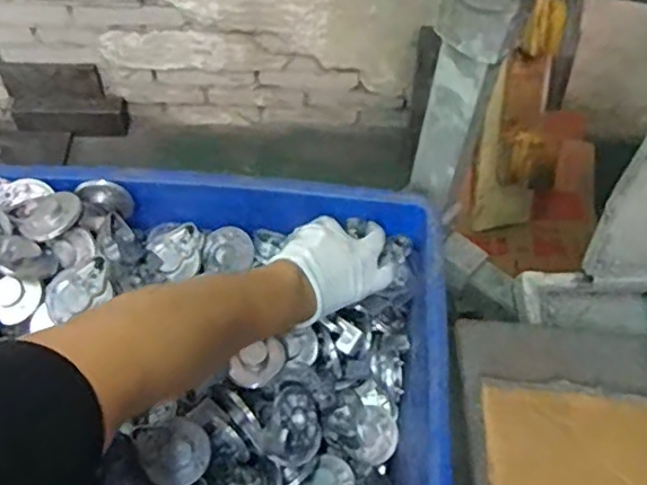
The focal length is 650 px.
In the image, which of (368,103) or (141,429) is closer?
(141,429)

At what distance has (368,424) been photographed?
0.728 m

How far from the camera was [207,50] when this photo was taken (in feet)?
4.897

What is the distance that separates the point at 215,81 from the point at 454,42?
1096 millimetres

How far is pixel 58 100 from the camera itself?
5.215ft

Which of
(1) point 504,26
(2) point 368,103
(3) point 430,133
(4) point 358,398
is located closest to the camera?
(1) point 504,26

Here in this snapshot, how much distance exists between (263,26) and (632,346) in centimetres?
111.9

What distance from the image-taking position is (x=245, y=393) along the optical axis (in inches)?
26.11

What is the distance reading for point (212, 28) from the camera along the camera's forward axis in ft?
4.733

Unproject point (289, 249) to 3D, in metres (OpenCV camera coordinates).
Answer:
(-0.032, 0.007, 0.599)

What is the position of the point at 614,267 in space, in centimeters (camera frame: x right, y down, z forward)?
(25.8, 2.3, 58.3)

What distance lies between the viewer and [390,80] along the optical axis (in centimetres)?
155.7

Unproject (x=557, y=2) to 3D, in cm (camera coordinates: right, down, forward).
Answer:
(43.9, -45.1, 124.1)

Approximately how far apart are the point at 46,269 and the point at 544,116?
3.688ft

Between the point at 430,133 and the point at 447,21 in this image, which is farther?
the point at 430,133

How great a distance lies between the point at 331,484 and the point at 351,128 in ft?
3.835

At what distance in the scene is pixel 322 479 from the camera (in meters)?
0.672

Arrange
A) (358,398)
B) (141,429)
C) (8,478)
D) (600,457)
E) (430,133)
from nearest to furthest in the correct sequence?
(8,478) → (600,457) → (141,429) → (430,133) → (358,398)

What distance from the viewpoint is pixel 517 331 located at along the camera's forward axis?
1.784 ft

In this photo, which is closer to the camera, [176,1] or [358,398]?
[358,398]

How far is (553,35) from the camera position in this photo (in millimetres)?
1266

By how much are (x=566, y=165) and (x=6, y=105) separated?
1355mm

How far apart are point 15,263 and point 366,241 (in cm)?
33.6
